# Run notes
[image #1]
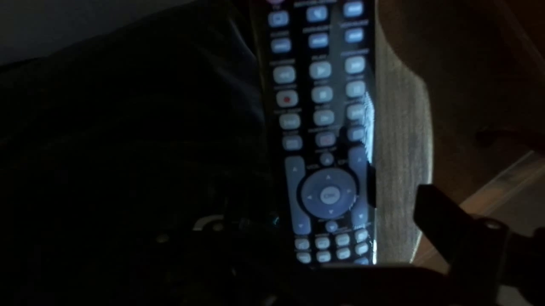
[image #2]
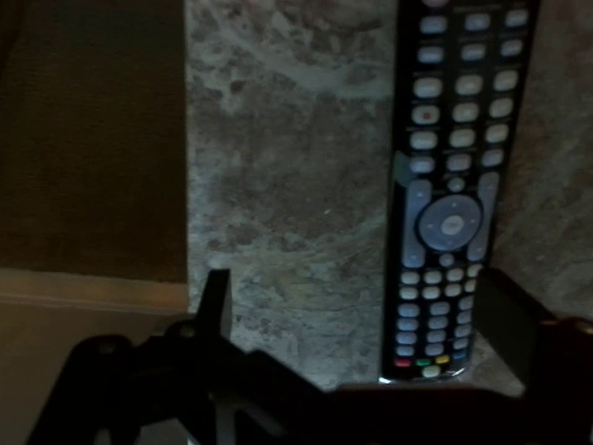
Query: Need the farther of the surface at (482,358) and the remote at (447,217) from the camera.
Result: The surface at (482,358).
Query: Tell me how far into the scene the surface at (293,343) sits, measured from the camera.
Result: 26.1 centimetres.
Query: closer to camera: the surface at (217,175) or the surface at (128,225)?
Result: The surface at (217,175).
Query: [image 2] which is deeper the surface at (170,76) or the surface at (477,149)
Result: The surface at (170,76).
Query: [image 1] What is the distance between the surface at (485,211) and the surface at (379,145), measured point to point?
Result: 82.5 centimetres.
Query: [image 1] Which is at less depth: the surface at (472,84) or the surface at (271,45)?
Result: The surface at (271,45).
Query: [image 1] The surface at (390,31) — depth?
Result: 80.0 centimetres.
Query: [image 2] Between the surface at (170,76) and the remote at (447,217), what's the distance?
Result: 65.8 centimetres.
